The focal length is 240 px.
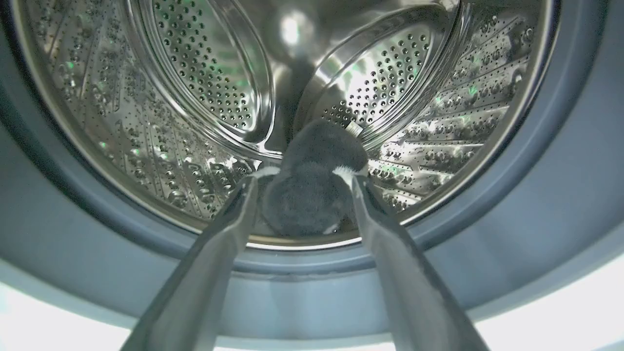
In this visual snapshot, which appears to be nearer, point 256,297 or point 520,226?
point 520,226

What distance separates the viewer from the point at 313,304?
0.198 metres

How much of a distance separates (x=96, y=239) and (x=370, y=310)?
0.202 m

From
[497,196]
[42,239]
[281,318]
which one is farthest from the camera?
[281,318]

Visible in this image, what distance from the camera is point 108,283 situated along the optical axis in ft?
0.484

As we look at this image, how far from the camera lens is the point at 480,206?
0.170m

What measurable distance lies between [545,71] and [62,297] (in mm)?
319

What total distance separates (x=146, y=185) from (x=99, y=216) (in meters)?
0.055

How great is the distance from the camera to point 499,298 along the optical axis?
13.5cm

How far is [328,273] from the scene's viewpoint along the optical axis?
0.722 feet

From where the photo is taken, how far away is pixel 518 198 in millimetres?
142

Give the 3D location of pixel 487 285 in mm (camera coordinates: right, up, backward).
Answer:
(111, -72, -143)

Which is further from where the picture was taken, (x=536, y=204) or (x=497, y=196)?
(x=497, y=196)

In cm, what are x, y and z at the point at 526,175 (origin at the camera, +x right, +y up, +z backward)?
(13.7, -0.4, -14.4)

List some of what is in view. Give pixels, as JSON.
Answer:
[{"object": "steel drum", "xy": [204, 73]}]

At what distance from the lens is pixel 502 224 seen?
0.482 feet

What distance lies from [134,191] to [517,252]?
0.913 ft

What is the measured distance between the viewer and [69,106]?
0.516ft
